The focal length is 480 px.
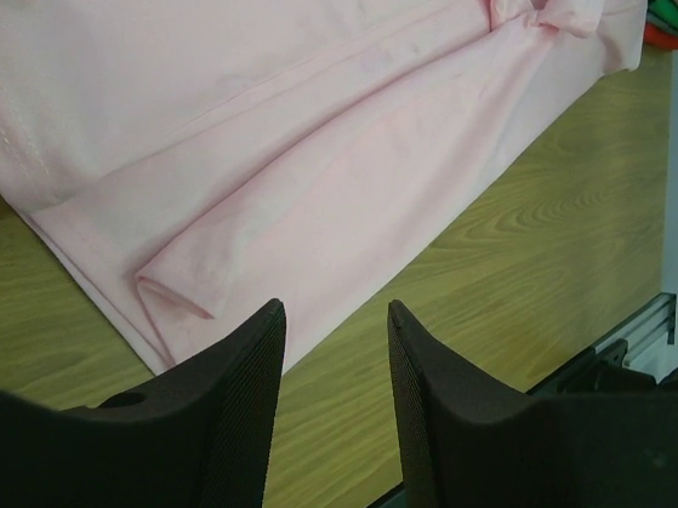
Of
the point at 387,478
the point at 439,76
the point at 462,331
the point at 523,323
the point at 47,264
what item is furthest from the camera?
the point at 523,323

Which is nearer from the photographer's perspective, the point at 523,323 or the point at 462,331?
the point at 462,331

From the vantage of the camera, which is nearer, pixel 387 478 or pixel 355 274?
pixel 355 274

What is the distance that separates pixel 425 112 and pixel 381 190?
0.230 ft

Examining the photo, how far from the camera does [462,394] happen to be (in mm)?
75

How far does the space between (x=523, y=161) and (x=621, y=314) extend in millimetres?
354

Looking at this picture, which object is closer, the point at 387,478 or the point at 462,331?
the point at 387,478

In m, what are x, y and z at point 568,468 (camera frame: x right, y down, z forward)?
(0.015, 0.014, 0.030)

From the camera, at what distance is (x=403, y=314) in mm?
125

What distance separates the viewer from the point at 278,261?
0.905 ft

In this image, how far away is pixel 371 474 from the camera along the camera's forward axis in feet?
1.157

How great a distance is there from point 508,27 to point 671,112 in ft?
1.594

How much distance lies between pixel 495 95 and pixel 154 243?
0.995 feet

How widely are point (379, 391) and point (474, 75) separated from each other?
25.6 centimetres

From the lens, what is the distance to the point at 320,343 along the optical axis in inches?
12.10

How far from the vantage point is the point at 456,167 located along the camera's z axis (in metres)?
0.370

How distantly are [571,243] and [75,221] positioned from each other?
1.624ft

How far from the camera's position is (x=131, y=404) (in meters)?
0.070

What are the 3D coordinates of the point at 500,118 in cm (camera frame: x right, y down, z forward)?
(13.5, -11.4, 39.1)

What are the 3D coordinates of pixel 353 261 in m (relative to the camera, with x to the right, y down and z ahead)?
(0.010, 0.005, 0.308)

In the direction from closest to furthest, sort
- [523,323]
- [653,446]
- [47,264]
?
[653,446], [47,264], [523,323]

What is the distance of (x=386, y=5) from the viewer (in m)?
0.305

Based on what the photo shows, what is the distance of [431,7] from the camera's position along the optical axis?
33.2 cm
